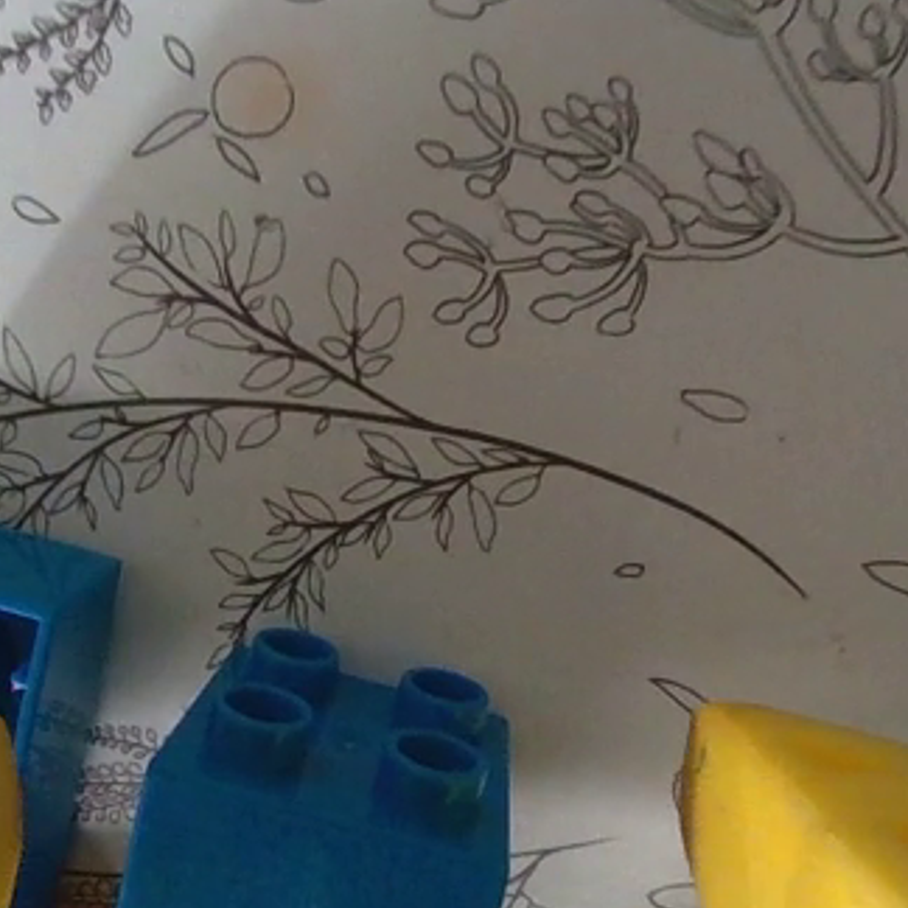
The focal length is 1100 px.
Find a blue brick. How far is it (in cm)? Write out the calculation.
Location: (318, 870)
Opposite edges: (138, 813), (505, 890)
Size in the image = √((505 - 138)² + (890 - 813)²) = 375 px
True size ≈ 3.1 cm
Depth = focal length · true size / size in the image = 1100 · 3.1 / 375 = 9.1 cm
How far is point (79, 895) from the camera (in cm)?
12.8
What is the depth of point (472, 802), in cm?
9.3
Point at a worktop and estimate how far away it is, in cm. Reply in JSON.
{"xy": [612, 99], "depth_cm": 11.3}
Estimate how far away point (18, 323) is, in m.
0.125
